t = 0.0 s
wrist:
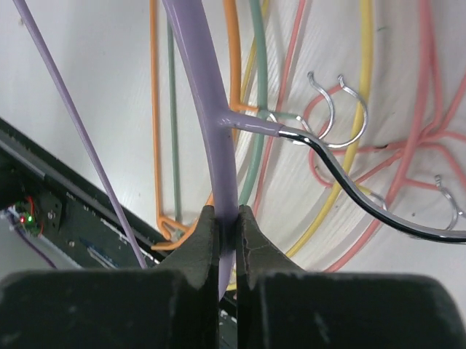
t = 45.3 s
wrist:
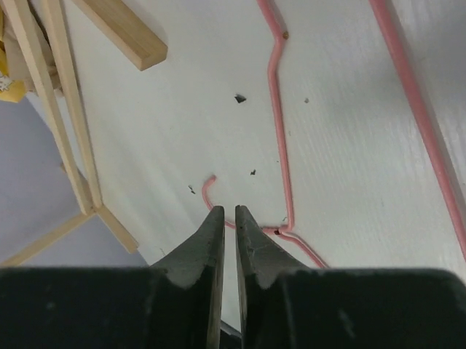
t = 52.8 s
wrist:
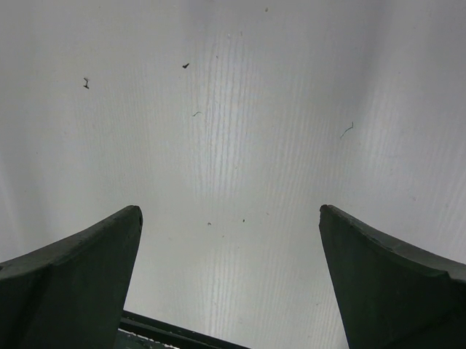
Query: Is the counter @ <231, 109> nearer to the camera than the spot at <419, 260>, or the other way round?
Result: The spot at <419, 260>.
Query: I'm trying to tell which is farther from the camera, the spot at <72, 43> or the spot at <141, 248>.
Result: The spot at <141, 248>.
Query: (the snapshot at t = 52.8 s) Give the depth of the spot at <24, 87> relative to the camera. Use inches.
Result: 13.6 inches.
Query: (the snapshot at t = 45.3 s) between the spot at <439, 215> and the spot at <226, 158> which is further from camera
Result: The spot at <226, 158>.
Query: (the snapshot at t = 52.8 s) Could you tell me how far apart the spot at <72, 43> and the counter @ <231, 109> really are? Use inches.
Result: 6.8 inches.
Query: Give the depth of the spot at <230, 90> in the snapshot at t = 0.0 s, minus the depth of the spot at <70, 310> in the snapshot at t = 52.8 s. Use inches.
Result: 7.4 inches.
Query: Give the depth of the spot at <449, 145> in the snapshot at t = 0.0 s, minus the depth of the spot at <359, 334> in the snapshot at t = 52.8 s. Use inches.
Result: 5.3 inches.
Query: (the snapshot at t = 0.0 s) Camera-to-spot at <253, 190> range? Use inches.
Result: 12.9 inches.
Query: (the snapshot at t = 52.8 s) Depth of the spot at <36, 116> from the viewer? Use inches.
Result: 14.1 inches.
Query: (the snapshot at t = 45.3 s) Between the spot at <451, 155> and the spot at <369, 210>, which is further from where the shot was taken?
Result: The spot at <369, 210>.
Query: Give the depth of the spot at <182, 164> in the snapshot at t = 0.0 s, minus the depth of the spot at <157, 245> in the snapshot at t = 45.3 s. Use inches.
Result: -9.7 inches.
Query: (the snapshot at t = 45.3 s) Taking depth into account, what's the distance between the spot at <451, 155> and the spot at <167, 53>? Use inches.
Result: 7.2 inches.
